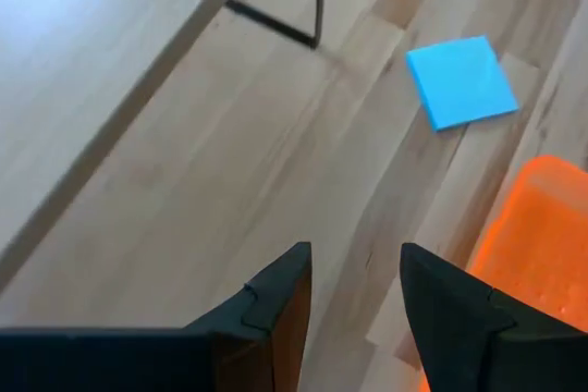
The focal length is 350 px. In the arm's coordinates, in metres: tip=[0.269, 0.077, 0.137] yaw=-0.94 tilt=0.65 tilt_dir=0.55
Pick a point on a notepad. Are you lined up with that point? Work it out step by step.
Notepad: pixel (461, 82)
Where the gripper would land if lowered vertically: (332, 286)
Gap right in the image ≈ 0.109 m
Gap up in the image ≈ 0.170 m
Image right, in the arm's axes = (cos(yaw), sin(yaw)) = (cos(-0.94), sin(-0.94)) = (0.590, -0.808)
Image up, in the arm's axes = (-sin(yaw), cos(yaw)) = (0.808, 0.590)
Move = gap right · image right + gap up · image up = 0.109 · (0.590, -0.808) + 0.170 · (0.808, 0.590) = (0.202, 0.012) m
Target = tip + move = (0.269, 0.077) + (0.202, 0.012) = (0.471, 0.089) m
Distance to move = √(0.202² + 0.012²) = 0.202 m
Lined up (within 0.02 m)? 0.202 ≥ 0.02, so no
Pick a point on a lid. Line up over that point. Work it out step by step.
Lid: pixel (567, 250)
Where the gripper would land if lowered vertically: (332, 286)
Gap right in the image ≈ 0.182 m
Gap up in the image ≈ 0.028 m
Image right, in the arm's axes = (cos(yaw), sin(yaw)) = (cos(-0.94), sin(-0.94)) = (0.590, -0.808)
Image up, in the arm's axes = (-sin(yaw), cos(yaw)) = (0.808, 0.590)
Move = gap right · image right + gap up · image up = 0.182 · (0.590, -0.808) + 0.028 · (0.808, 0.590) = (0.130, -0.131) m
Target = tip + move = (0.269, 0.077) + (0.130, -0.131) = (0.399, -0.054) m
Distance to move = √(0.130² + (-0.131)²) = 0.185 m
Lined up already (within 0.02 m)? 0.185 ≥ 0.02, so no
